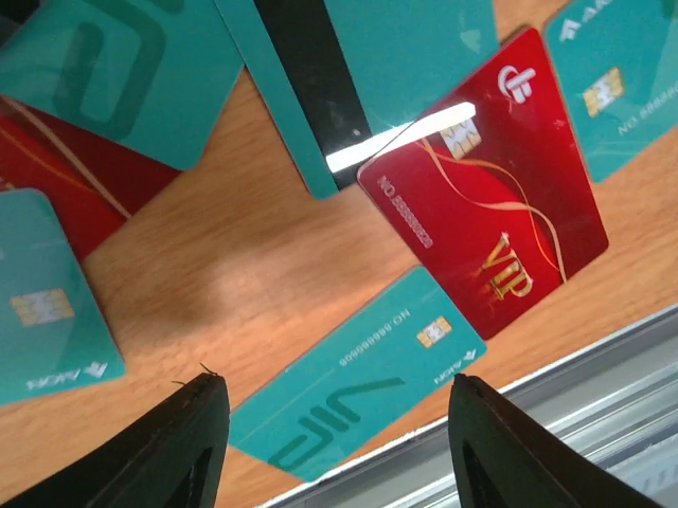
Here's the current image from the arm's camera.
1. Moving the thin card @ (x=481, y=185) horizontally to reach the blue VIP card @ (x=612, y=48): right or left?
right
2. Is the thin card @ (x=481, y=185) narrow enough to fit between gripper fingers that open to 2.9 centimeters? (Y/N)
N.
3. which way does the blue VIP card @ (x=612, y=48) need to move to get to the teal VIP card @ (x=404, y=346)? left or right?
left
